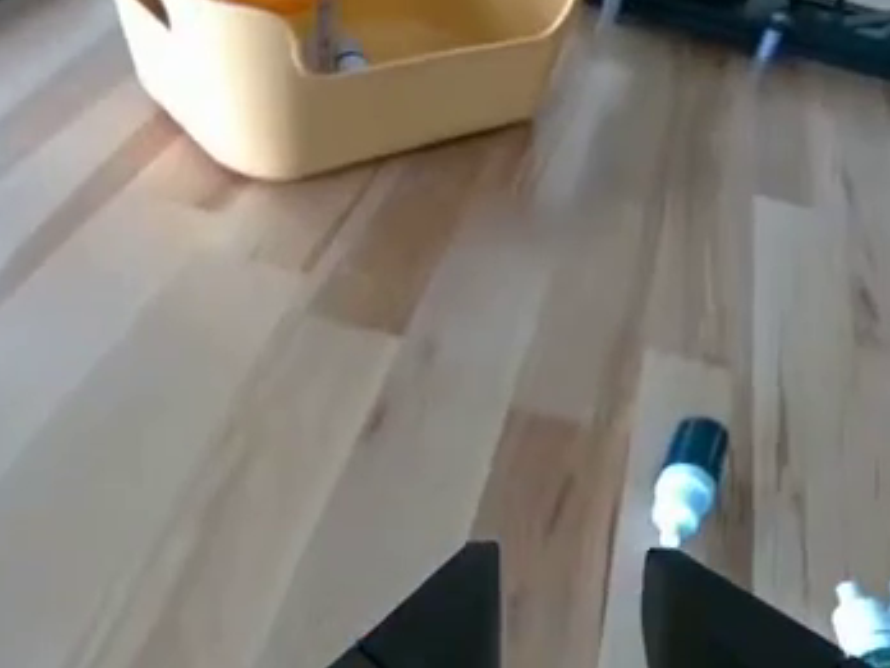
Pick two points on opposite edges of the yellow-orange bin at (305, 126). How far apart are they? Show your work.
Physical span ≈ 19.0 cm
Edges: (139, 78), (548, 78)
Span in pixels = 548 − 139 = 409 px
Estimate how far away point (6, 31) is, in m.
0.411
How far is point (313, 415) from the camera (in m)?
0.273
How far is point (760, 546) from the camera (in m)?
0.266
